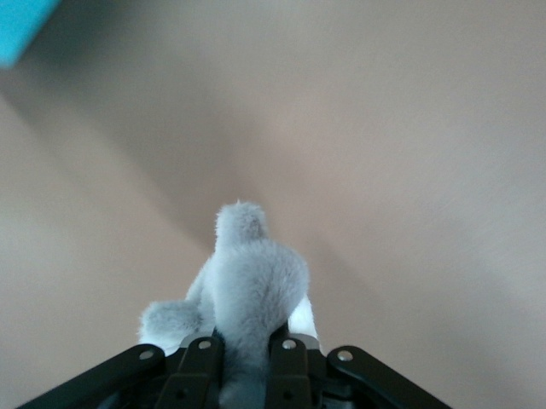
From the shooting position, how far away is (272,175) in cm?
26.0

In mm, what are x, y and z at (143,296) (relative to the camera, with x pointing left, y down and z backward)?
(128, 85, -319)

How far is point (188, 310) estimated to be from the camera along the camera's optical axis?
0.492ft

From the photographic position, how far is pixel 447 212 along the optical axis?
0.797 feet

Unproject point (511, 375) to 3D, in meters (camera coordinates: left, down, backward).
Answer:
(-0.194, 0.138, -0.270)

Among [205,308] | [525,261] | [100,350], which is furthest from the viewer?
[100,350]

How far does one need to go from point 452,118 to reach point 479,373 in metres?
0.213

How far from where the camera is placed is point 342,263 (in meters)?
0.270

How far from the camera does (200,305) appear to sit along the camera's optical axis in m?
0.155

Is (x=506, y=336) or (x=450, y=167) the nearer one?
(x=450, y=167)

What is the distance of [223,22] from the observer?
23.4cm

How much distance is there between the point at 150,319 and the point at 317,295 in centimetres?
16.7

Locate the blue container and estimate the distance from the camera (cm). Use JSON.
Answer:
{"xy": [20, 26], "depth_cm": 25.3}

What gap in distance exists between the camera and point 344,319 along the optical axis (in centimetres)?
28.5

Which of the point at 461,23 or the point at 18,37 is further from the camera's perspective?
the point at 18,37

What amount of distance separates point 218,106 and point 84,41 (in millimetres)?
119

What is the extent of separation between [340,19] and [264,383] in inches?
8.68

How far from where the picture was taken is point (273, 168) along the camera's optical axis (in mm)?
258
